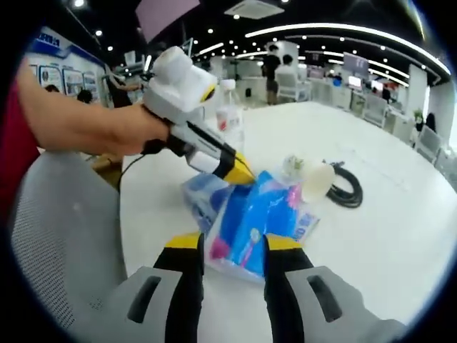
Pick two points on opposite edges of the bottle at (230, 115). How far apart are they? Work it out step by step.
Real size ≈ 5.5 cm
Opposite edges: (216, 116), (242, 115)
Size in the image = √((242 - 216)² + (116 - 115)²) = 26 px
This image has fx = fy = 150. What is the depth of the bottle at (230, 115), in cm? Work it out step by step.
Depth = focal length · real size / size in the image = 150 · 5.5 / 26 = 31.7 cm
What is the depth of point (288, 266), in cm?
6.5
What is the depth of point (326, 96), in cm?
247.5
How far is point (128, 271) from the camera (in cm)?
13.9
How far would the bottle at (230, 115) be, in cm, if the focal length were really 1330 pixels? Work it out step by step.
Depth = focal length · real size / size in the image = 1330 · 5.5 / 26 = 281.3 cm
